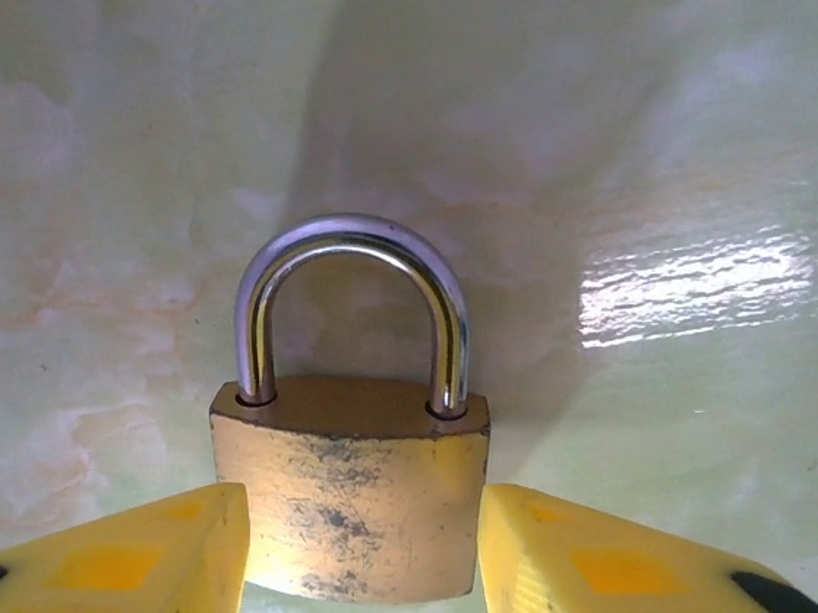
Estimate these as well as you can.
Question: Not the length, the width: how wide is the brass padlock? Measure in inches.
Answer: It's about 1.9 inches across.

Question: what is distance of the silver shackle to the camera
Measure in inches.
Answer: Around 3.5 inches.

